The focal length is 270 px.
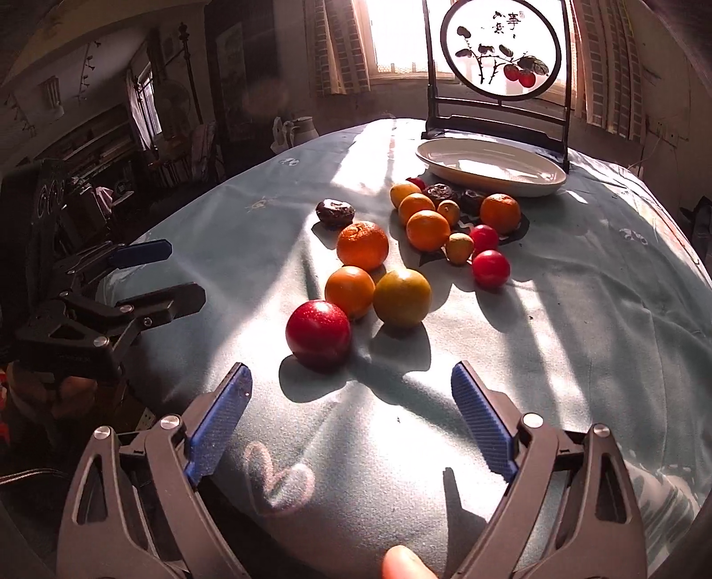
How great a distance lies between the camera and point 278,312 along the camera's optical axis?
20.1 centimetres

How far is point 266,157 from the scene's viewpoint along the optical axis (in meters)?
1.552

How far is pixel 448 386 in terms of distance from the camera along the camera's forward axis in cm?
13.2

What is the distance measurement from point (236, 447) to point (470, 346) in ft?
0.487

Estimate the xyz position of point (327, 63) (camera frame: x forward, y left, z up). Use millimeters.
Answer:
(943, 117, 1047)

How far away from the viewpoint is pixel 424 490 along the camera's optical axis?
9.0 cm

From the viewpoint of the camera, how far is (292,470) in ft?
0.341

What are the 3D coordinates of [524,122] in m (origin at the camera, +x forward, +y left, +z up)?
(0.844, -0.742, 0.724)

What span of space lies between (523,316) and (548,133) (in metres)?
1.184

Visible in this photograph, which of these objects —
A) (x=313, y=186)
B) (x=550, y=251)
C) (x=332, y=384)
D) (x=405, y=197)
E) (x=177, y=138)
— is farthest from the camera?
(x=177, y=138)

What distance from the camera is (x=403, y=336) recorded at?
0.570 feet

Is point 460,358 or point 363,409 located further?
point 460,358

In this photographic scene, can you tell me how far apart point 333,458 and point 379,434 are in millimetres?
25

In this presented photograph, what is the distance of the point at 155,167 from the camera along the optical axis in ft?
7.694

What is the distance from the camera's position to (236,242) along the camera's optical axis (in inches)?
11.52

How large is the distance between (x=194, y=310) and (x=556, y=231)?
350 millimetres

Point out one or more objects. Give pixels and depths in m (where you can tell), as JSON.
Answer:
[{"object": "bench", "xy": [579, 321], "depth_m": 0.154}, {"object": "red plum", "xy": [318, 334], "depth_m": 0.147}, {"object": "empty white plate", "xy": [490, 172]}, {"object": "mandarin", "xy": [362, 246], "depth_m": 0.213}]

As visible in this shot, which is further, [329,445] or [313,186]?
[313,186]
